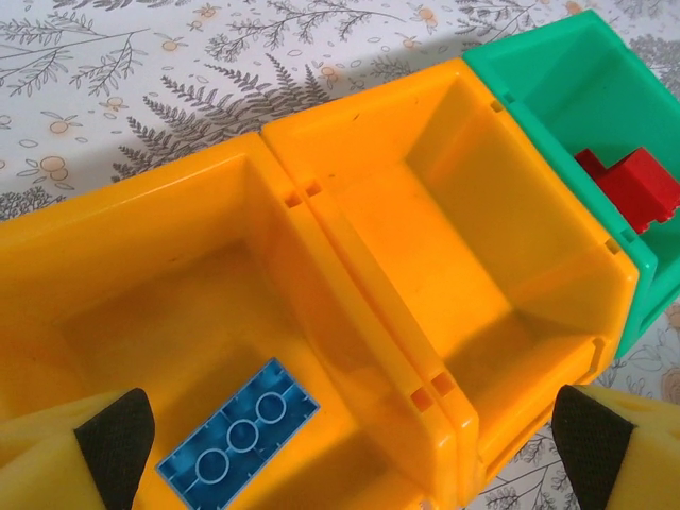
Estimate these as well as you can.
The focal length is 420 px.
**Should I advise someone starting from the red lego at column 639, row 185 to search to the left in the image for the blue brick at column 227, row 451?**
yes

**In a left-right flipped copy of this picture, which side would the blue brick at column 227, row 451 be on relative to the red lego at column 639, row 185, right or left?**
right

